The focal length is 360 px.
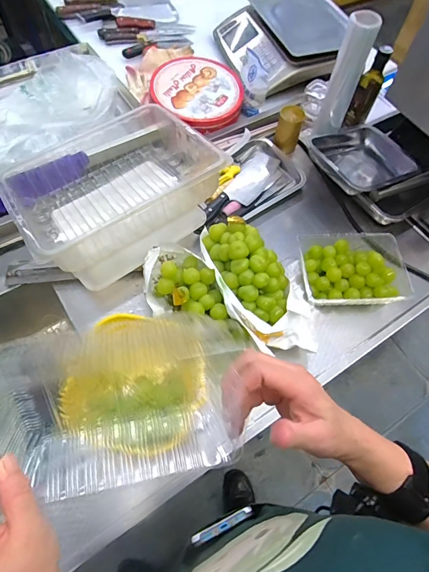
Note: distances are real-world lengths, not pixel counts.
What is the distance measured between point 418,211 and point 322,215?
21.9 cm

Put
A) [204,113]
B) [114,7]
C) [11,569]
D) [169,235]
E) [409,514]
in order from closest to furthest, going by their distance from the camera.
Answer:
1. [11,569]
2. [409,514]
3. [169,235]
4. [204,113]
5. [114,7]

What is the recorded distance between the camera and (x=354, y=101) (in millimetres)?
891

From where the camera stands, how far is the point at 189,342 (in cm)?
59.9

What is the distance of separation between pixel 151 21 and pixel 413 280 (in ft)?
3.585

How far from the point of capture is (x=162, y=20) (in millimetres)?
1178

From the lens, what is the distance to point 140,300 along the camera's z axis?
0.711 metres

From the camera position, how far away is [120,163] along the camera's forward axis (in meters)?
0.759

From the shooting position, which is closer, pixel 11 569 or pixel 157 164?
pixel 11 569

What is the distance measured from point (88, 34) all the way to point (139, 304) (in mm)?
941

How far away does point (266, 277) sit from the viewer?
61.2cm

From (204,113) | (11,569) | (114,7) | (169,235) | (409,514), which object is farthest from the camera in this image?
(114,7)

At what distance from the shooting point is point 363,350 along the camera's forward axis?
698mm

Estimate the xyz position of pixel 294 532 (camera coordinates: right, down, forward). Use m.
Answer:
(0.063, 0.196, 0.286)

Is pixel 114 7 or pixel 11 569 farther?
pixel 114 7

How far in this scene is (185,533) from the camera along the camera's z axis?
1053 millimetres

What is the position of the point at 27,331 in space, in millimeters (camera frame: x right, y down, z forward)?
(-428, 104, 825)

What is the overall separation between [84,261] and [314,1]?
40.12 inches

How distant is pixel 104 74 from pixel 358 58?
554mm

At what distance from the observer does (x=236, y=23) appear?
1.094 metres

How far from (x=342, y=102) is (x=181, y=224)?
1.529ft

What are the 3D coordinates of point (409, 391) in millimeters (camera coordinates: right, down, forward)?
(800, 432, 1475)
